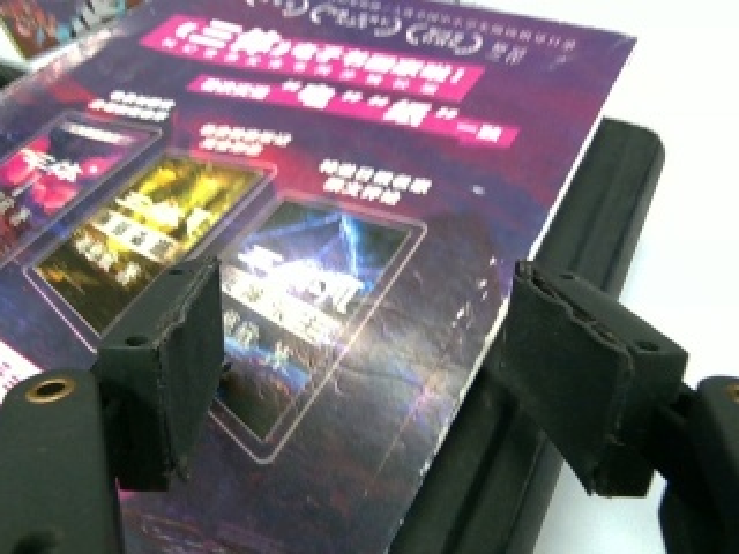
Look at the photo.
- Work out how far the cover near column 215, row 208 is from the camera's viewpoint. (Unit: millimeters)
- 140 millimetres
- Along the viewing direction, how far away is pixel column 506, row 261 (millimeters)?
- 110 millimetres
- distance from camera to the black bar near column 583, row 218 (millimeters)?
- 143 millimetres
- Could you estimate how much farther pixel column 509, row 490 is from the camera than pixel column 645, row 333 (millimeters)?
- 27 millimetres
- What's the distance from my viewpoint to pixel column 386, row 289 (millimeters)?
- 120 millimetres
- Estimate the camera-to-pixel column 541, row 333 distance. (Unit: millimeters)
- 85 millimetres
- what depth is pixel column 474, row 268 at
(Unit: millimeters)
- 110 millimetres
